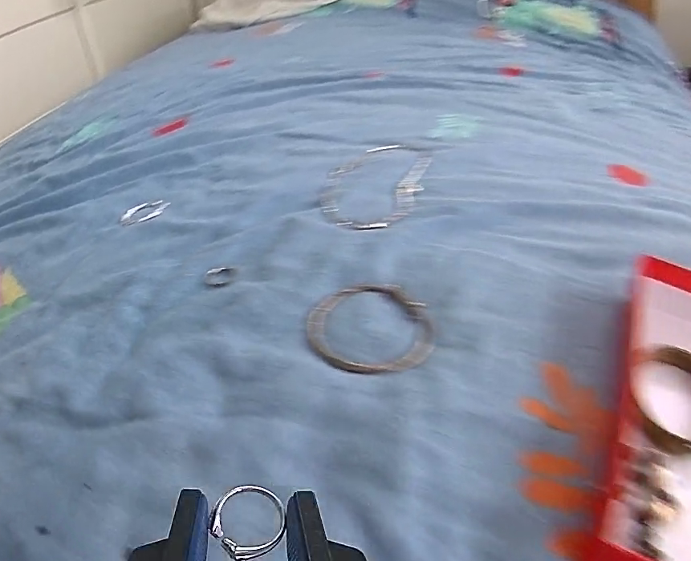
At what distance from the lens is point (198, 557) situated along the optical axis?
84 millimetres

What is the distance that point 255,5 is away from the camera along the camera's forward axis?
1.349 meters

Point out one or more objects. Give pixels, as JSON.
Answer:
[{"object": "small silver ring", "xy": [250, 522]}]

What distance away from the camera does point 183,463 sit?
0.228 m

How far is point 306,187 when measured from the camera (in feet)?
1.402

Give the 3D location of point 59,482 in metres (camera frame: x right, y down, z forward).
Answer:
(-0.153, 0.106, 0.218)

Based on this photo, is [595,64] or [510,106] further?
[595,64]

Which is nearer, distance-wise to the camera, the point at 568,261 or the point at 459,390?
the point at 459,390

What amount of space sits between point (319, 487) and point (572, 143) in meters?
0.496

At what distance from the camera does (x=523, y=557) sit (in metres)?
0.183

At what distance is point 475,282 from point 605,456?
0.462 ft

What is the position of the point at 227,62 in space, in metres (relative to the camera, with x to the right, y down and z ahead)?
(-0.213, -0.450, 0.913)

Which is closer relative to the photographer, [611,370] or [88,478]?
[88,478]

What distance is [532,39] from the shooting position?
1026mm

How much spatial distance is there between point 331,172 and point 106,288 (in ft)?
0.728

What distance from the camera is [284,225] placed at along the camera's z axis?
38.0 cm

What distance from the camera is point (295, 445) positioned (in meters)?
0.233

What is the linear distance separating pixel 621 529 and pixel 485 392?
0.102 m
